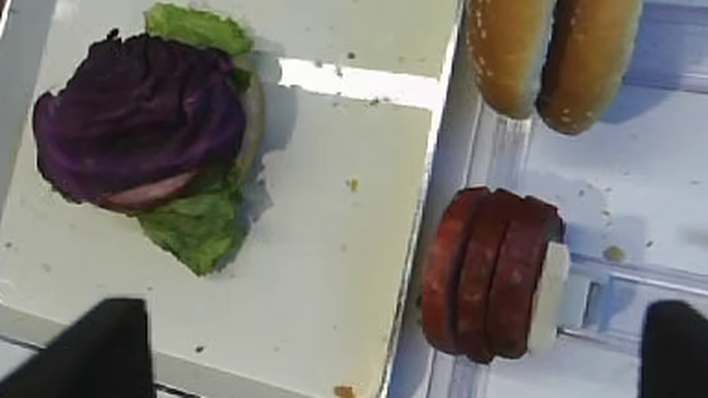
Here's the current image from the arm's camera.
Input: Along the approach direction, how far is the tomato slices at column 493, row 275 past the fingertips? Use a full sentence.
Output: Along the tool axis, the tomato slices at column 493, row 275 sits beyond the tool tip by 0.182 m.
Input: Please say whether the tomato slices at column 493, row 275 lies to the right of the robot's hand.
Output: yes
